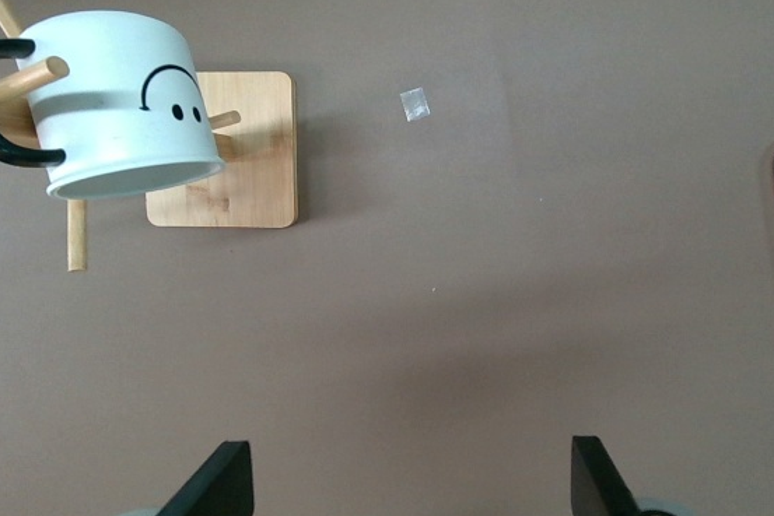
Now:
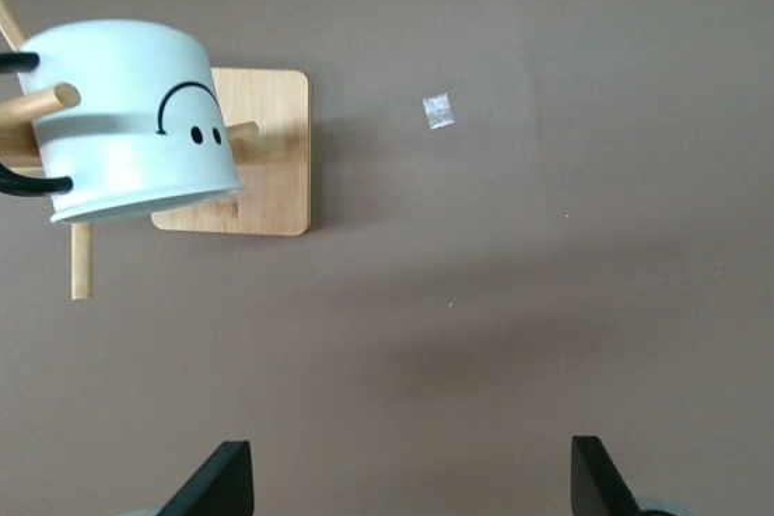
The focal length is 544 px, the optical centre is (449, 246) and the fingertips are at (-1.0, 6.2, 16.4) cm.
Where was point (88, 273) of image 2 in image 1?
[83, 247]
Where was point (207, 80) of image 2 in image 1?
[188, 65]
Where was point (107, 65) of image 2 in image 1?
[95, 47]
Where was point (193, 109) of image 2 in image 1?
[174, 89]
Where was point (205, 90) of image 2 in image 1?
[185, 73]
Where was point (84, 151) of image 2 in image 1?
[76, 126]
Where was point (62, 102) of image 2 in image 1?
[53, 73]
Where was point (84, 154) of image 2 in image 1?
[76, 128]
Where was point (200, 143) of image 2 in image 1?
[181, 120]
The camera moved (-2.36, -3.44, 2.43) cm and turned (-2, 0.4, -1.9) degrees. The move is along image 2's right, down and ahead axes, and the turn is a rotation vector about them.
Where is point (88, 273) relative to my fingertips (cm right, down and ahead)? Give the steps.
Same point in image 1: (83, 247)
Lens distortion: small
With the camera's turn undone = (83, 247) rotated by (2, -0.4, 1.9) degrees = (78, 216)
Parallax in y = 216 − 273 = -57 px
Pixels from centre = 216 − 246 = -30 px
Depth = (focal length × move down − pixels from centre × move ahead) / parallax = (544 × (-3.44) − (-30) × 2.43) / (-57) = (-1871.36 − (-72.9)) / (-57) = -1798.46 / (-57) = 31.6 cm
Right of the camera ≈ -21.2 cm
Down from the camera ≈ 1.6 cm
Offset = (right, down, depth) − fingertips = (-21.2, 1.6, 31.6) − (-1.0, 6.2, 16.4) = (-20.2, -4.6, 15.2) cm
Between the fingers? no
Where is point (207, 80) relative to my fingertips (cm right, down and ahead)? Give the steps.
Same point in image 1: (188, 65)
Lens distortion: small
With the camera's turn undone = (188, 65) rotated by (2, -0.4, 1.9) degrees = (187, 34)
Parallax in y = 34 − 80 = -46 px
Pixels from centre = 34 − 246 = -212 px
Depth = (focal length × move down − pixels from centre × move ahead) / parallax = (544 × (-3.44) − (-212) × 2.43) / (-46) = (-1871.36 − (-515.16)) / (-46) = -1356.2 / (-46) = 29.5 cm
Right of the camera = (x − centre x) × depth / focal length = (207 − 449) × 29.5 / 544 = -13.1 cm
Down from the camera = (y − centre y) × depth / focal length = (80 − 246) × 29.5 / 544 = -9.0 cm
Offset = (right, down, depth) − fingertips = (-13.1, -9.0, 29.5) − (-1.0, 6.2, 16.4) = (-12.1, -15.2, 13.1) cm
Between the fingers? no
